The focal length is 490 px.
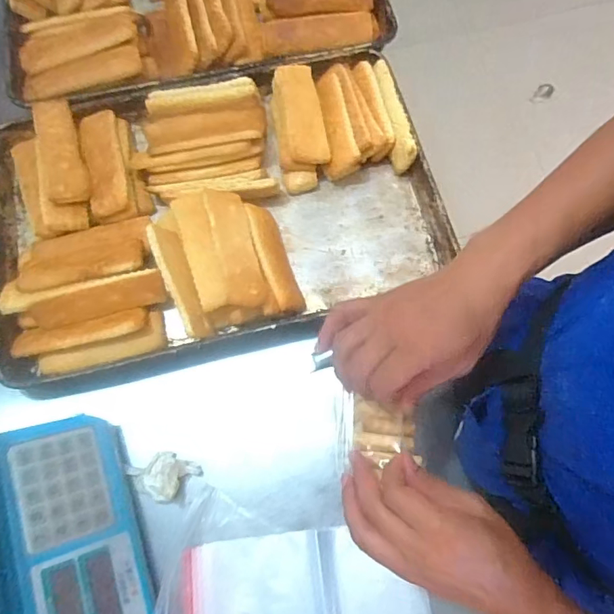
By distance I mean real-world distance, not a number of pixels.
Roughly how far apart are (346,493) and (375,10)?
2.454 feet

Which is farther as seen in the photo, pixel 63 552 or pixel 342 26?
pixel 342 26

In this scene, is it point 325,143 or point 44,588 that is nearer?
point 44,588

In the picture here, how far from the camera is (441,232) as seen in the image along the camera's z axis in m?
0.66

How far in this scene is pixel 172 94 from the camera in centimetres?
73.7

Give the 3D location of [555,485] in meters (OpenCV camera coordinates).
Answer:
(0.186, 0.133, 0.363)

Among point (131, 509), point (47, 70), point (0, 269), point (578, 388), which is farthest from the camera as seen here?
point (47, 70)

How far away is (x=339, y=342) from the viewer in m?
0.41

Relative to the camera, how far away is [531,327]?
0.44 meters

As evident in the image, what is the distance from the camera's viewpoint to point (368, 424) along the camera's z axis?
17.75 inches

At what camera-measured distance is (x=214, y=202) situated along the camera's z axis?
633 millimetres

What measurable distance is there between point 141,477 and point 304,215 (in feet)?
1.34

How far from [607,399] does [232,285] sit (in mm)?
413

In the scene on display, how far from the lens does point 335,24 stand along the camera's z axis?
774 millimetres

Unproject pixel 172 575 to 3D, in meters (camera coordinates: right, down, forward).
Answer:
(-0.152, 0.303, 0.556)

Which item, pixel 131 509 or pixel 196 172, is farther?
pixel 196 172

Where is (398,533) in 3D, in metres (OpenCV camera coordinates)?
(0.069, 0.171, 0.369)

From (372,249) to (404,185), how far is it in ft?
0.38

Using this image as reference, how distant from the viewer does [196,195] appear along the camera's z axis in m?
0.66

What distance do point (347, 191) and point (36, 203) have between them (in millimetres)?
438

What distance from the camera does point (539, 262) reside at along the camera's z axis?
387 mm

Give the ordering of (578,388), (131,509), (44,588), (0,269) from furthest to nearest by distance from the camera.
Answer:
(0,269), (131,509), (44,588), (578,388)

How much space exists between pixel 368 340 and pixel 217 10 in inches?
25.21
